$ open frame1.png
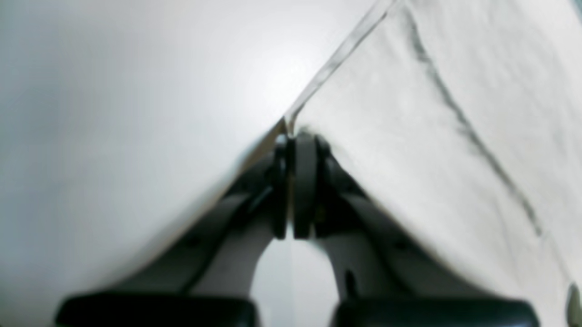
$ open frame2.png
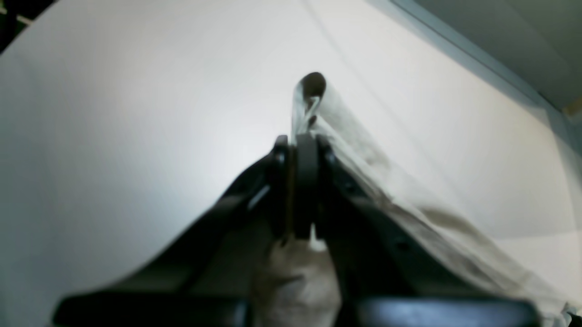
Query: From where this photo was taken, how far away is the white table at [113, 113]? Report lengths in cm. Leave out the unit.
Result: 23.1
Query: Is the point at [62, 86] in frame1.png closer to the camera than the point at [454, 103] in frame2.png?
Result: Yep.
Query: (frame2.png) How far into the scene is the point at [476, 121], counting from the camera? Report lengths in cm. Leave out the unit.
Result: 46.0
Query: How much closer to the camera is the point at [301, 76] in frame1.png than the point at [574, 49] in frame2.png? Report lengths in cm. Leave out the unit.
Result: 36.5
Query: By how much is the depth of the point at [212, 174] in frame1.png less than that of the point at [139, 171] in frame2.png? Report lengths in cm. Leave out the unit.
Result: 7.3
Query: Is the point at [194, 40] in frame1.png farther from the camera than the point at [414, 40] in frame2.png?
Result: Nope.
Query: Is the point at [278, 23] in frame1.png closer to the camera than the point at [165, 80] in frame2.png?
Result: Yep.
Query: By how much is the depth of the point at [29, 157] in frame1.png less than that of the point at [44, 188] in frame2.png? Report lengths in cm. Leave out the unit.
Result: 7.1
